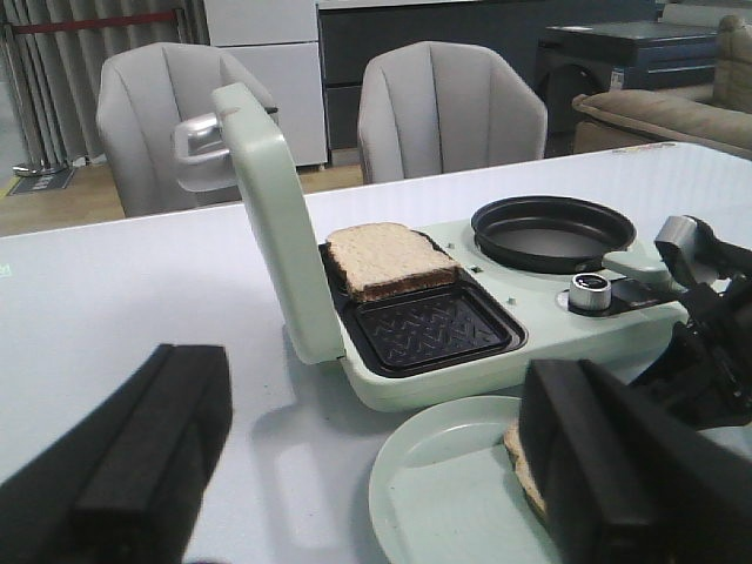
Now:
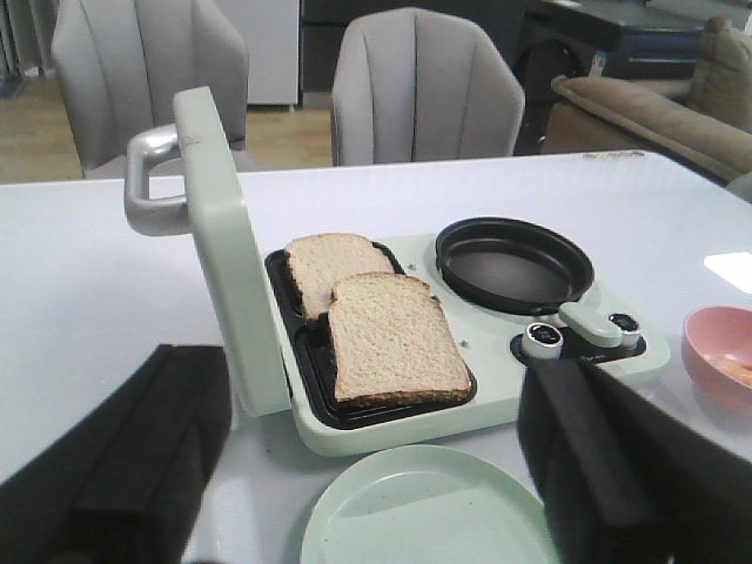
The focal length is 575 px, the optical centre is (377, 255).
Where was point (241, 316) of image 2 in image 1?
[288, 249]
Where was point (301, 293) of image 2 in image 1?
[345, 271]
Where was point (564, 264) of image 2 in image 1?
[603, 231]
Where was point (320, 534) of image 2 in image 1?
[385, 483]
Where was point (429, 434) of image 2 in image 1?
[485, 379]
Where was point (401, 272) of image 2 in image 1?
[440, 250]
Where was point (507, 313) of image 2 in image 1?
[550, 274]
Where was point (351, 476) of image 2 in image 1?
[411, 429]
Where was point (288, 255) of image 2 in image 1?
[329, 244]
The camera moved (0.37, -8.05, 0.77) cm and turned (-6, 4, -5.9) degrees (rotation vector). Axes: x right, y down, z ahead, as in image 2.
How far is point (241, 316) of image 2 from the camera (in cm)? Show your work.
Match in image 1: (288, 249)
Lens distortion: small
With the camera's turn undone = (288, 249) rotated by (6, -4, 5.9) degrees = (250, 177)
Disparity in y = 177 - 316 = -139 px
Pixels from centre = 177 - 255 = -78 px
Depth = (focal length · move down - pixels from centre · move ahead) / disparity = (575 · (-8.05) - (-78) · 0.77) / (-139) = (-4628.75 - (-60.06)) / (-139) = -4568.69 / (-139) = 32.9 cm
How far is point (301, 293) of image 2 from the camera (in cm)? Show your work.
Match in image 1: (345, 271)
Lens distortion: small
With the camera's turn undone = (345, 271) rotated by (6, -4, 5.9) degrees = (306, 205)
Disparity in y = 205 - 293 = -88 px
Pixels from centre = 205 - 255 = -50 px
Depth = (focal length · move down - pixels from centre · move ahead) / disparity = (575 · (-8.05) - (-50) · 0.77) / (-88) = (-4628.75 - (-38.5)) / (-88) = -4590.25 / (-88) = 52.2 cm
